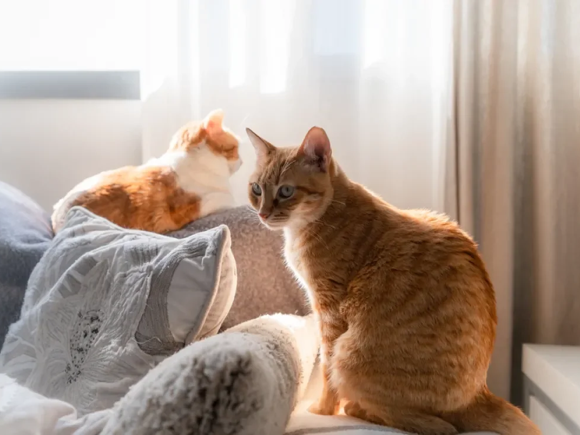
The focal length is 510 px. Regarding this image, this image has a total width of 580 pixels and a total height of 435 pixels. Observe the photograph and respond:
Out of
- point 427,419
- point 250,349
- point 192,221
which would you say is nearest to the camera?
point 250,349

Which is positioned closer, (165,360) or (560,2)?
(165,360)

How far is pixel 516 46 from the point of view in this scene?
1.27 meters

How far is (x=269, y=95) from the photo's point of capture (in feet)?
4.60

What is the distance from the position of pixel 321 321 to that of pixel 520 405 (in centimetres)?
74

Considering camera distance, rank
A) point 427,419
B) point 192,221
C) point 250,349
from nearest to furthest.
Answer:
1. point 250,349
2. point 427,419
3. point 192,221

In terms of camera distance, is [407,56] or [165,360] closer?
[165,360]

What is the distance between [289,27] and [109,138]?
639 millimetres

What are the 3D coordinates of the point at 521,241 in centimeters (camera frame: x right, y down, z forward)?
(60, 6, 134)

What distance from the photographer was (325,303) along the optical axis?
0.90 metres

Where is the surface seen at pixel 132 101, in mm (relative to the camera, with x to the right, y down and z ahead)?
(-478, -352, 1547)

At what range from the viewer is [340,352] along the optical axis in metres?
0.85

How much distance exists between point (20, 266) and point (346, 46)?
97 centimetres

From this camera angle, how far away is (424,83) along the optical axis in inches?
53.6

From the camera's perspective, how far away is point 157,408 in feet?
1.80

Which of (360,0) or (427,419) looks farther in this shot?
(360,0)

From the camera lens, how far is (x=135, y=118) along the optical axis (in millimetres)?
1554

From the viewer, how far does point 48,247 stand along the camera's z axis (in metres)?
1.07

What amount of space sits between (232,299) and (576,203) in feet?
3.02

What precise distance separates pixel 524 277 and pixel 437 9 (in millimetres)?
734

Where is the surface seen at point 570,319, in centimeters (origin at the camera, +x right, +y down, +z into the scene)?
(70, 25, 129)

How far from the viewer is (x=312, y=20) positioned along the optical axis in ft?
4.44

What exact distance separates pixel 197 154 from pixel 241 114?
242 millimetres
